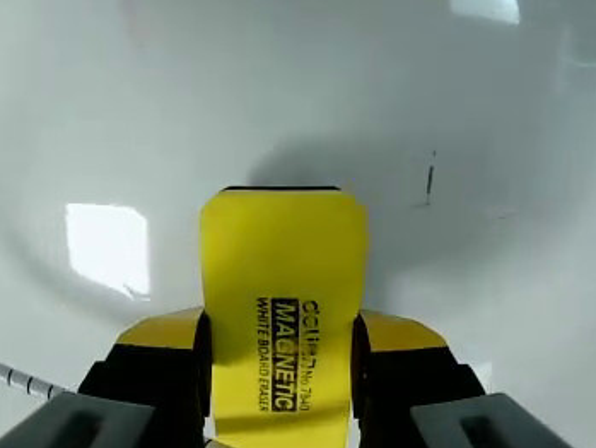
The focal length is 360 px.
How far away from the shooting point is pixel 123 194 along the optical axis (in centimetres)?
14.3

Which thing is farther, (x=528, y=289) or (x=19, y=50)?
(x=528, y=289)

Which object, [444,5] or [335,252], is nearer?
[335,252]

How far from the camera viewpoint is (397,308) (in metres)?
0.161

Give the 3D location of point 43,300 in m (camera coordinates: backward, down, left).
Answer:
(-0.151, 0.046, 0.130)

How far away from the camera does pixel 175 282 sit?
0.500ft

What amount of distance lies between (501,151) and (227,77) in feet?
0.427

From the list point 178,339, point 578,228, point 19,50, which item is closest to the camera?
point 178,339

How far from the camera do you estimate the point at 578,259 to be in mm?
167

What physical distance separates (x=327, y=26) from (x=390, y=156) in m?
0.062

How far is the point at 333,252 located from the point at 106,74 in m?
0.123

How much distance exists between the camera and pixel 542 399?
0.616 feet

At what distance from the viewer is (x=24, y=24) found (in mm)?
123

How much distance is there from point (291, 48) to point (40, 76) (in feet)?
0.402

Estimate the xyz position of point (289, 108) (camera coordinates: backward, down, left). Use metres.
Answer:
(-0.141, -0.047, 0.003)

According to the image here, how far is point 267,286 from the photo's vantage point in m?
0.096

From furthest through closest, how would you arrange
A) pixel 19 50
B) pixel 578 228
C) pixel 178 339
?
pixel 578 228 > pixel 19 50 > pixel 178 339

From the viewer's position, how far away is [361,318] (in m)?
0.099

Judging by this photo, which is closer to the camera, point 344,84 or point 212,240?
point 212,240

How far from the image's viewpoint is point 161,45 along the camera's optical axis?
0.132m

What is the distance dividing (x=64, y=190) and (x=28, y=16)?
0.311 feet

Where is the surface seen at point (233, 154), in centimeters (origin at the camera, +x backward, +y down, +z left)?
(-14.3, -2.8, 2.6)

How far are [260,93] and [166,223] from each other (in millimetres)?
68
